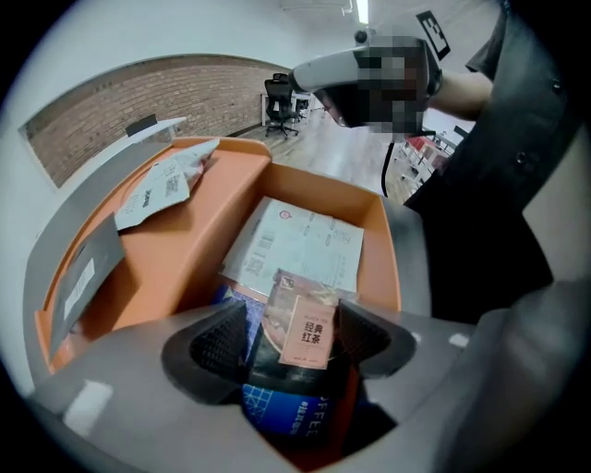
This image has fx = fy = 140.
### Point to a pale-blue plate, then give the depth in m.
I'd need a view that shows the pale-blue plate, and this one doesn't.

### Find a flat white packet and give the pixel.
(297, 245)

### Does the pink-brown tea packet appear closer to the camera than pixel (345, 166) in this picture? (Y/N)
Y

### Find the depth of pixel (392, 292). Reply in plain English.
I'd say 0.079 m.

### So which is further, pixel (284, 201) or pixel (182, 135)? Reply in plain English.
It's pixel (182, 135).

